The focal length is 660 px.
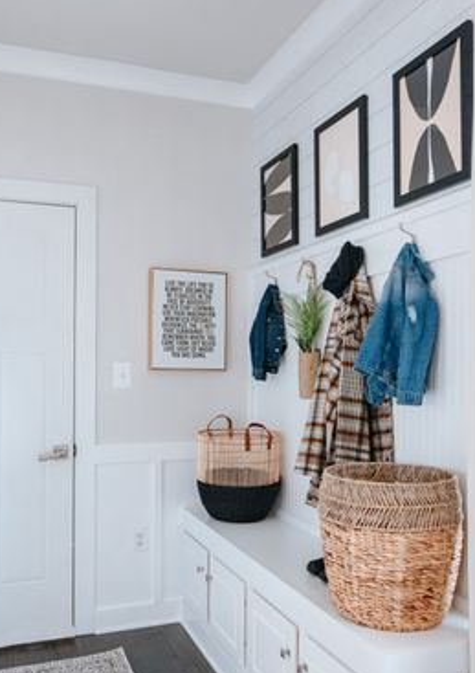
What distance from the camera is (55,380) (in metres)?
3.03

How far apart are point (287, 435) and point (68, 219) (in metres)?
1.43

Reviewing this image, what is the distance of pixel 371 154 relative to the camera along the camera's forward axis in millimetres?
2490

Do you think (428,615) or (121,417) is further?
(121,417)

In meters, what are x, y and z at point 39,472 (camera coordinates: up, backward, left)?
(-0.63, -2.97, 0.92)

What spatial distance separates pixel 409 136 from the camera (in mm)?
2259

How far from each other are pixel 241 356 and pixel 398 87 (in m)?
1.49

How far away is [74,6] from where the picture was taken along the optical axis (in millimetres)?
2729

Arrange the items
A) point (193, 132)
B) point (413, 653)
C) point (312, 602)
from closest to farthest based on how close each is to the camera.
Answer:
point (413, 653) → point (312, 602) → point (193, 132)

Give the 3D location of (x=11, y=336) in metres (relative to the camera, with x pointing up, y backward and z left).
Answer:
(-0.01, -2.97, 1.03)

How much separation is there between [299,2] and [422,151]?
0.96m

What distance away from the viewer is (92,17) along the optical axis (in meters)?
2.81

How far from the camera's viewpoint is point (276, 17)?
2842mm

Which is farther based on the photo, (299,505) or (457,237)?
(299,505)

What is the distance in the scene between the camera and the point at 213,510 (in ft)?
9.45

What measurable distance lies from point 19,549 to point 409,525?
1.97 metres

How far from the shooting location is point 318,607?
73.7 inches

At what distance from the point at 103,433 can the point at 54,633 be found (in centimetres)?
97

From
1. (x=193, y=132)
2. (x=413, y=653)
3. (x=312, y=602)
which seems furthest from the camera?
(x=193, y=132)

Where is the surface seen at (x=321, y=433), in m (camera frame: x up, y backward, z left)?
(-0.37, -2.46, -0.32)

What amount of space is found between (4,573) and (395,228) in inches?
87.9

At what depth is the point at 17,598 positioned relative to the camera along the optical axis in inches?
114

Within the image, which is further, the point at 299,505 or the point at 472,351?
the point at 299,505
